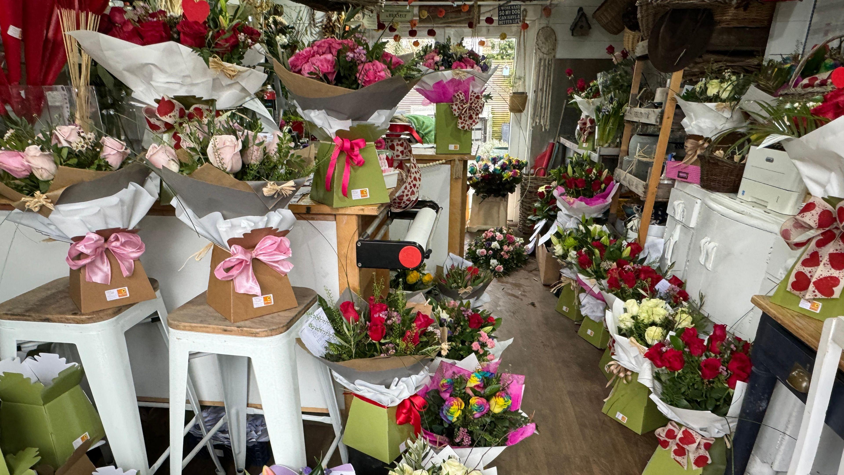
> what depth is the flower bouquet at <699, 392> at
153 cm
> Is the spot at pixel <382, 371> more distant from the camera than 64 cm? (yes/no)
yes
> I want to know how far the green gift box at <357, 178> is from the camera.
143 cm
